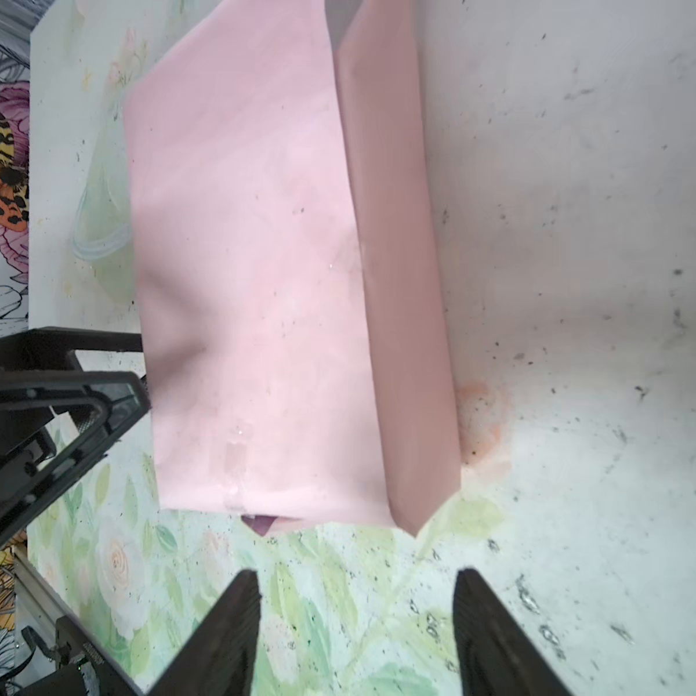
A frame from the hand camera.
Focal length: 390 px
Input: Along the tool's pointing axis, how far past the tip is the paper at pixel x=268, y=271?
A) 8 centimetres
B) 5 centimetres
C) 3 centimetres
Output: A
Input: With a tolerance of 3 centimetres, is the gripper pointed at the paper at pixel x=268, y=271?
A) No
B) Yes
Output: A
